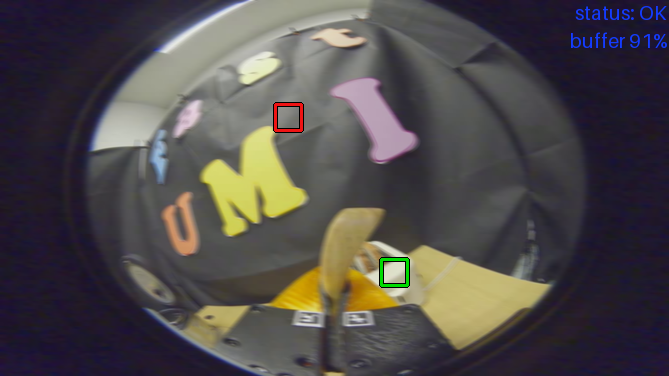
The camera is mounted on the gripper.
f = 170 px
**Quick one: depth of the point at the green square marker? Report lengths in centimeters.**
about 26.5 cm

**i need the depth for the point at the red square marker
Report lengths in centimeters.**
about 46.5 cm

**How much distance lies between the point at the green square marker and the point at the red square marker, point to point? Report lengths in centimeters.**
about 54.4 cm

